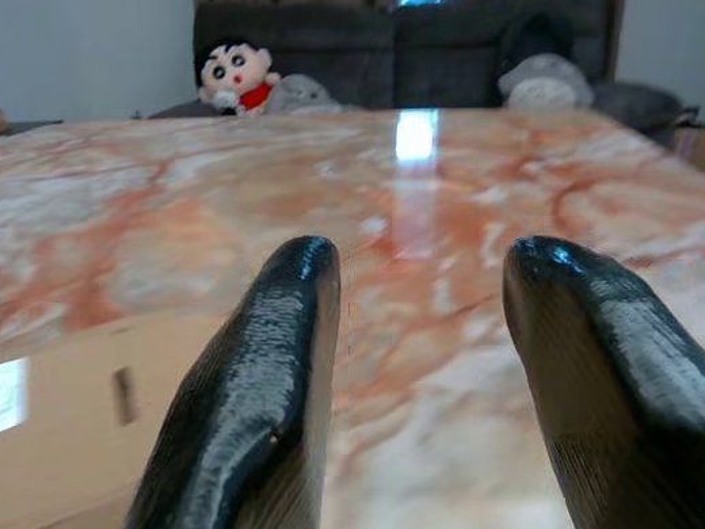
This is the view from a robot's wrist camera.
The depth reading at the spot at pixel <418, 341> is 0.28 m.
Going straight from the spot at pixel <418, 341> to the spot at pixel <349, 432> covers 0.07 m.
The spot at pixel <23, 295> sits 0.35 m from the camera.
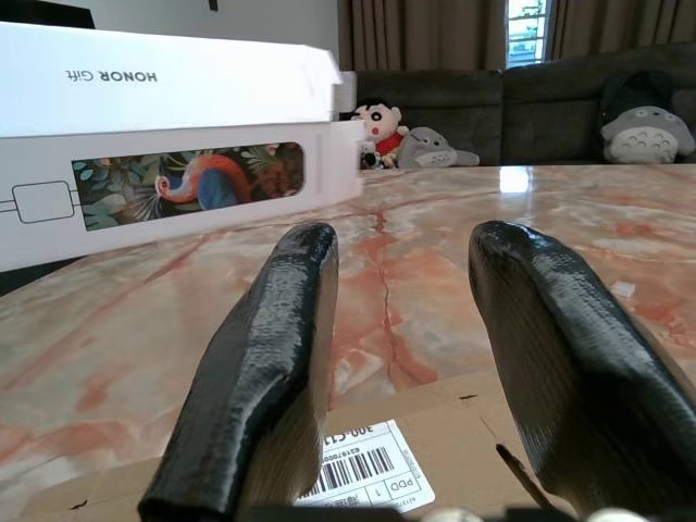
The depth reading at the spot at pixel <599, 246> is 0.45 m.
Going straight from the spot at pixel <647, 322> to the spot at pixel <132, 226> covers 0.35 m.
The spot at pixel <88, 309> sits 0.42 m from the camera.
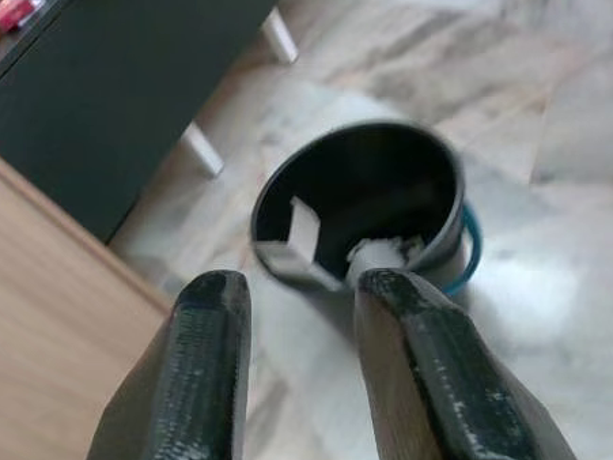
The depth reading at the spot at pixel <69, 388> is 0.82 m.
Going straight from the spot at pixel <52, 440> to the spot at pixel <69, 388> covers 0.08 m.
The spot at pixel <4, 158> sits 0.84 m from the camera.
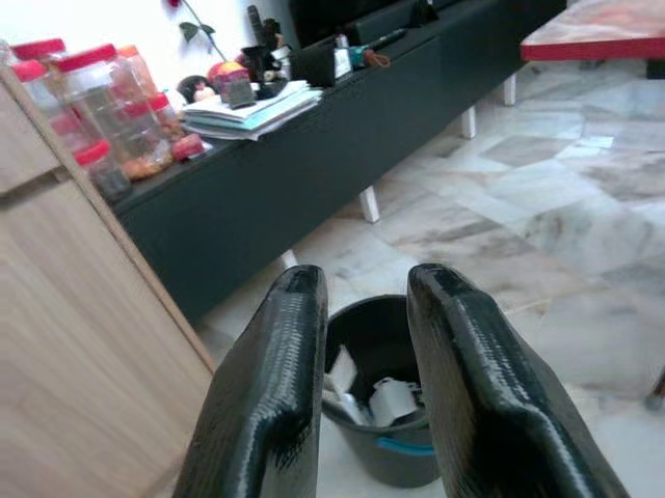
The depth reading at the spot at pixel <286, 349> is 0.06 m.
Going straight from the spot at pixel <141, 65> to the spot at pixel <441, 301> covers 1.14 m.
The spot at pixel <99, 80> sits 0.88 m from the camera.
